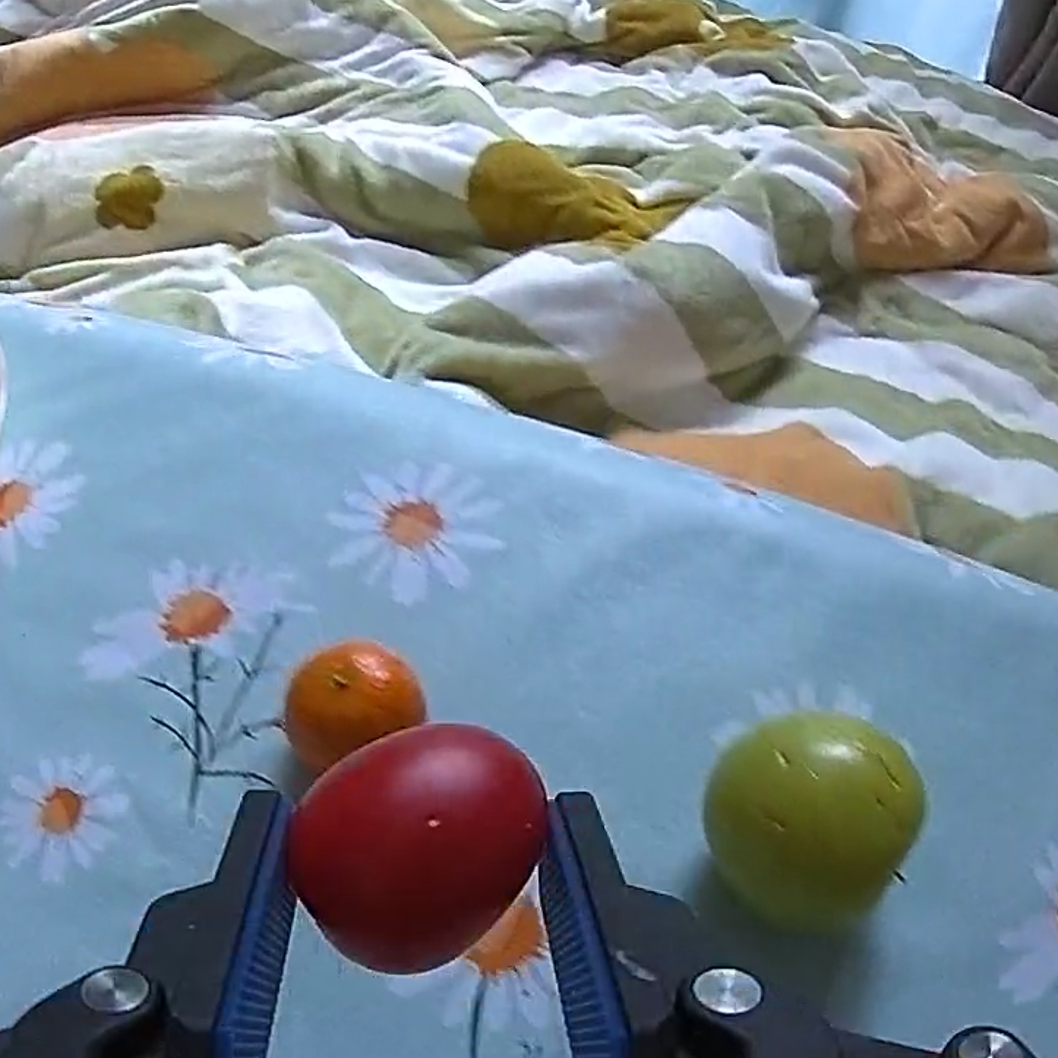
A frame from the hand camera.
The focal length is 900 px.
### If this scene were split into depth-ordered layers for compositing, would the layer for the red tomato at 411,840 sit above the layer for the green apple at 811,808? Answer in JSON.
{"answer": "yes"}

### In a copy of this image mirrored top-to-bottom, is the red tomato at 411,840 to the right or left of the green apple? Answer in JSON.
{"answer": "left"}

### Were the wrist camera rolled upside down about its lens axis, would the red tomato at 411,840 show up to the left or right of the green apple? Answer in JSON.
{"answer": "right"}

